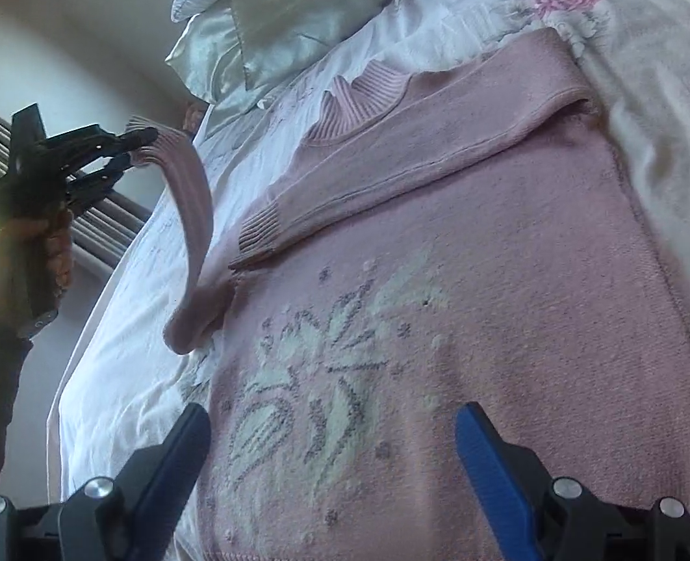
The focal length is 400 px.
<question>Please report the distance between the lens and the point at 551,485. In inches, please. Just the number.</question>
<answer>2.8</answer>
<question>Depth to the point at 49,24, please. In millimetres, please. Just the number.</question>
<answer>1395</answer>
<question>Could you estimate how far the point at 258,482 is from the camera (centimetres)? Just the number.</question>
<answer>29.8</answer>
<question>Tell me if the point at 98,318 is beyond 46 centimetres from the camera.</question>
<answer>Yes.</answer>
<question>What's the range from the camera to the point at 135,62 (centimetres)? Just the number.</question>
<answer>182.4</answer>
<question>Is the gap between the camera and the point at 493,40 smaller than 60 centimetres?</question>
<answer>Yes.</answer>
